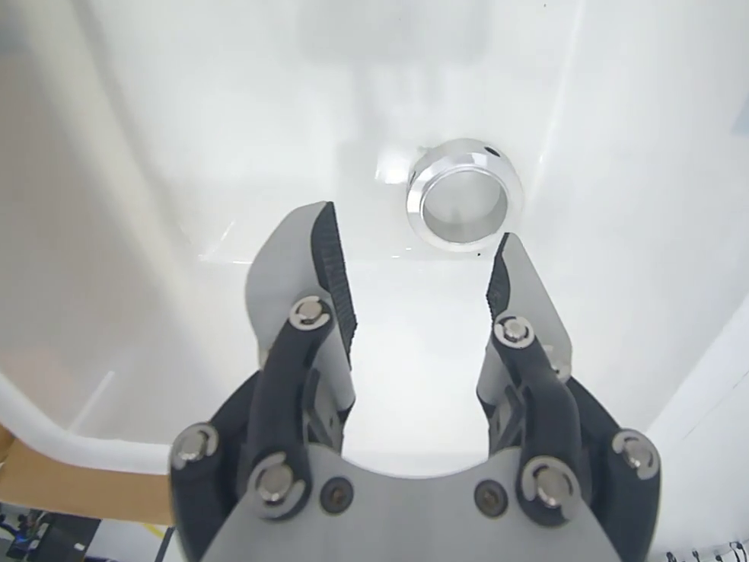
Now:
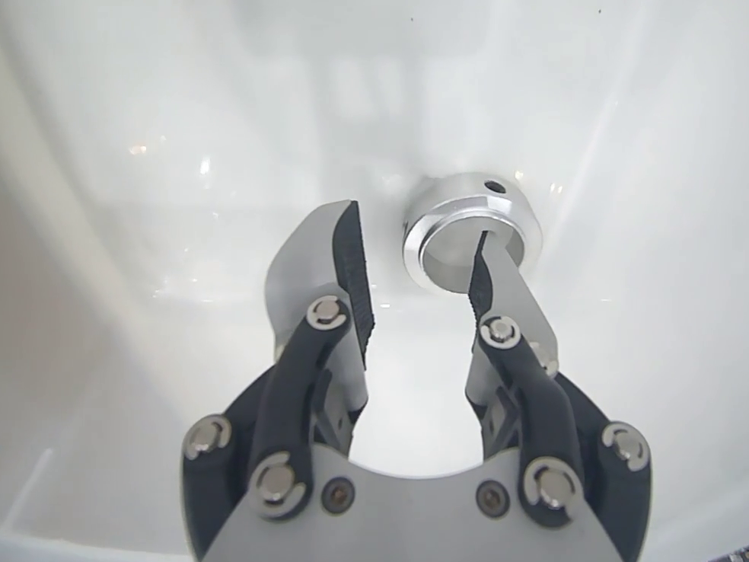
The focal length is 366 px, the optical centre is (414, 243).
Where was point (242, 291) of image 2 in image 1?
hidden
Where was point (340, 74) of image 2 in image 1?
[346, 67]
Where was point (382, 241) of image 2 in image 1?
[384, 207]
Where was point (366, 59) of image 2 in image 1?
[365, 54]
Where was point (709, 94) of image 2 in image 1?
[646, 69]
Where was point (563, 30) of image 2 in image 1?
[515, 24]
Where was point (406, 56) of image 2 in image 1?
[395, 51]
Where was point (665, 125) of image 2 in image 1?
[611, 97]
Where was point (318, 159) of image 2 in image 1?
[330, 136]
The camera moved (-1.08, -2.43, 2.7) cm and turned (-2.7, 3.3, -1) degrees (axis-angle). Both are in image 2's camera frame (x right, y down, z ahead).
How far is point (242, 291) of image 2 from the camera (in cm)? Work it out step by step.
Same point in image 1: hidden, so can't triangulate
Depth by eye ≈ 15.7 cm
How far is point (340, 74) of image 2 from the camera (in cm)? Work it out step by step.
Same point in image 1: (346, 67)
Lens distortion: small
Corrected for the turn = (346, 67) rotated by (2.7, -3.3, 1) degrees = (325, 41)
Disparity in y = 41 − 74 = -33 px
Pixels from centre = 41 − 243 = -202 px
Depth = (focal length × move down − pixels from centre × move ahead) ÷ disparity = (366 × (-2.43) − (-202) × 2.7) ÷ (-33) = (-889.38 − (-545.4)) ÷ (-33) = -343.98 ÷ (-33) = 10.4 cm
